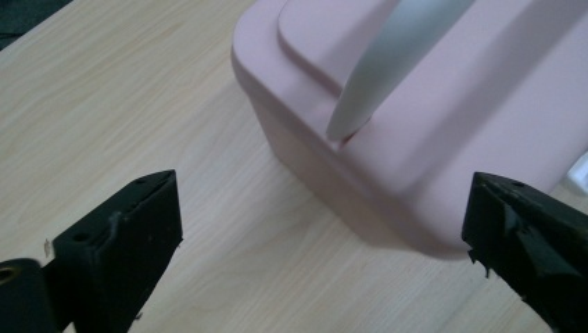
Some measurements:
Depth reading at the point at (427, 143) (inches)?
Answer:
The point at (427, 143) sits about 5.1 inches away.
am i right that the point at (542, 272) is further from camera than the point at (7, 176)
Answer:
No
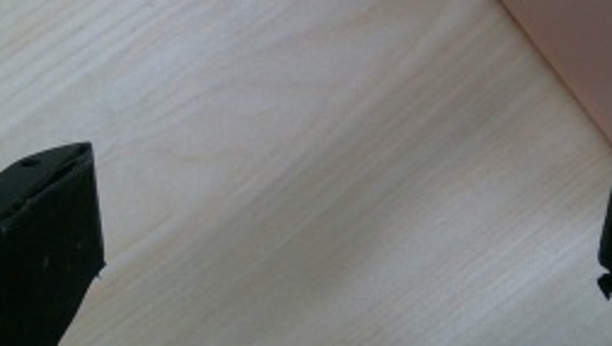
Depth reading at the point at (156, 228) (inches)?
Answer:
The point at (156, 228) sits about 7.3 inches away.
am i right that the point at (136, 170) is further from camera than the point at (27, 257)
Answer:
Yes
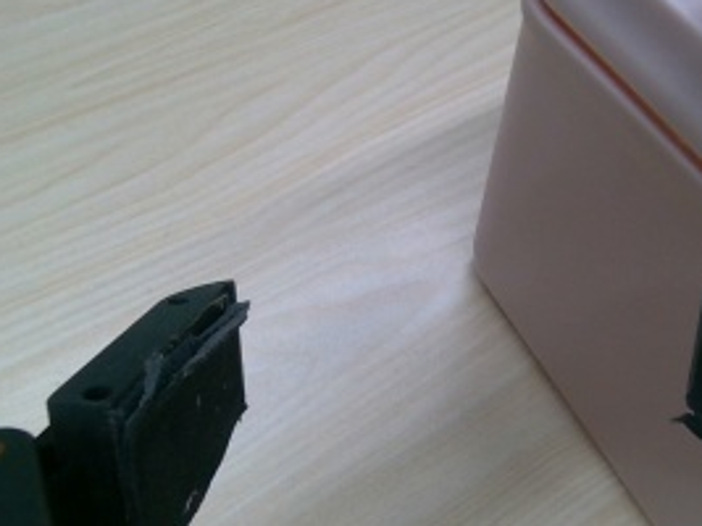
Depth reading at the point at (621, 140) (inches)?
Answer:
The point at (621, 140) sits about 4.9 inches away.
am i right that the point at (550, 240) is further from camera than the point at (282, 437)
Answer:
No
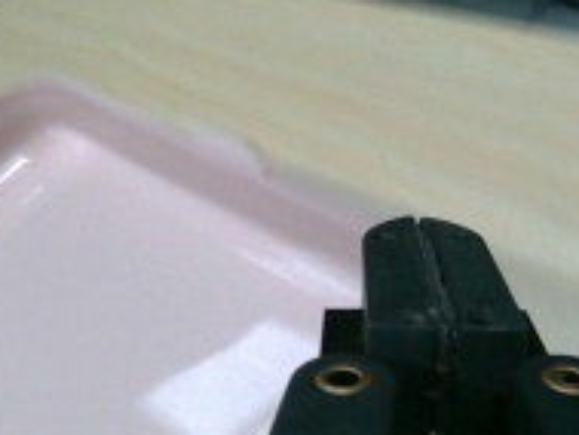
Depth reading at the point at (286, 133) (inches)?
Answer:
The point at (286, 133) sits about 13.8 inches away.
am i right that the point at (408, 68) is further from camera than the point at (568, 1)
Answer:
No
